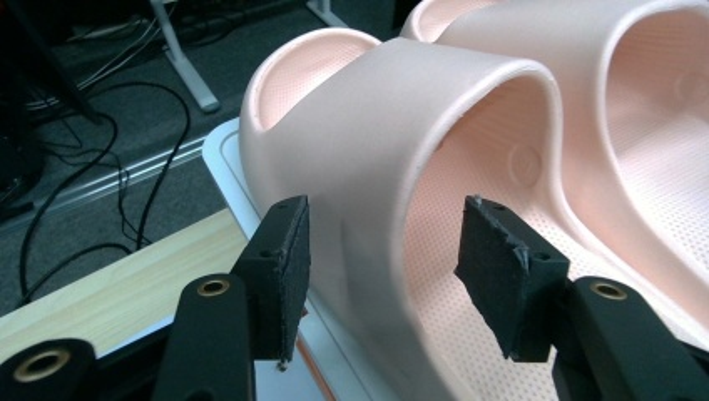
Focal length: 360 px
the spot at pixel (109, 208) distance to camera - 116.2 centimetres
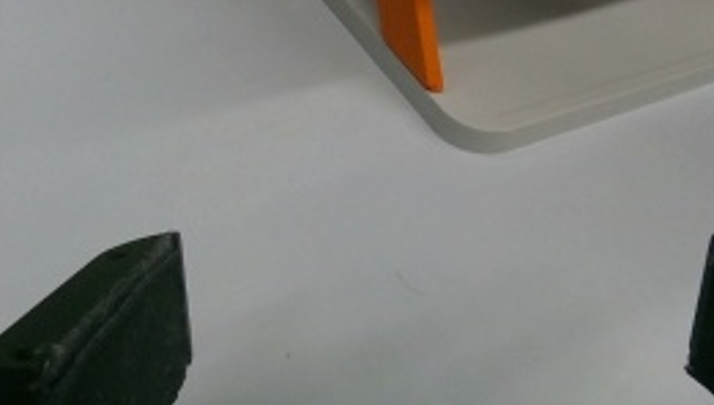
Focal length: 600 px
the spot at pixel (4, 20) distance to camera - 26.3 centimetres
